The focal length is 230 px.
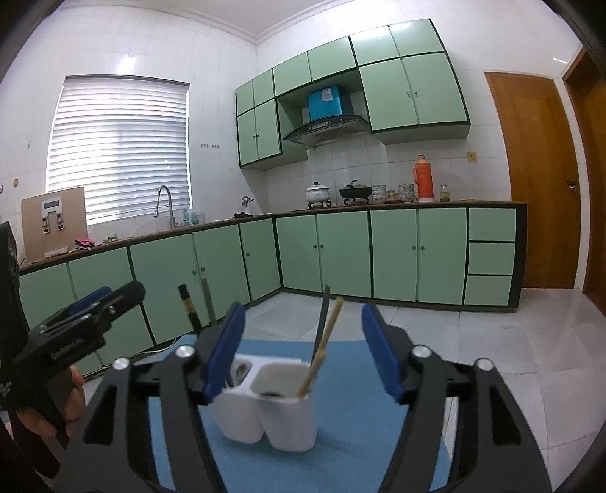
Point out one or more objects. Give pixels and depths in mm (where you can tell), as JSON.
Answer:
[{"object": "dark chopsticks", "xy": [189, 306], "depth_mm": 282}, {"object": "holder", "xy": [273, 410], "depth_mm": 211}, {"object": "bamboo chopstick", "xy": [322, 353]}, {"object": "dark utensil handle", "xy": [322, 318]}]

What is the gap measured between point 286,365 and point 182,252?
1413 mm

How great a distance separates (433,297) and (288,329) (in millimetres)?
1075

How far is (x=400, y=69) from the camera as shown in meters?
1.289

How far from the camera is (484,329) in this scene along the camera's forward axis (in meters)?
1.089

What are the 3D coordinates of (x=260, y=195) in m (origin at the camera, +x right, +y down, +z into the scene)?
(-0.534, -0.645, 2.750)

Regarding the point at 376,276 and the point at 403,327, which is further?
the point at 376,276

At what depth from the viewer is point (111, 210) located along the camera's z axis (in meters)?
1.373

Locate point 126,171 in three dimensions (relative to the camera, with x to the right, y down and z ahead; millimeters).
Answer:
(-1497, -650, 1454)

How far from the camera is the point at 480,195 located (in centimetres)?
153.8

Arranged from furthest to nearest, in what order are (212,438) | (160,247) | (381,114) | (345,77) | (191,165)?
(191,165)
(345,77)
(381,114)
(160,247)
(212,438)

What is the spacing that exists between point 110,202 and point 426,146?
272.0 cm

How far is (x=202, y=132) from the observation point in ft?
6.690

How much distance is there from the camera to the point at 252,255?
1994 millimetres

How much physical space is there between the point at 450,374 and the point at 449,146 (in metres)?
2.159

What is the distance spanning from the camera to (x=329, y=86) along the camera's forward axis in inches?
71.27

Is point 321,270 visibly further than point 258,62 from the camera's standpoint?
No

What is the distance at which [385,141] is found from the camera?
1.788 meters
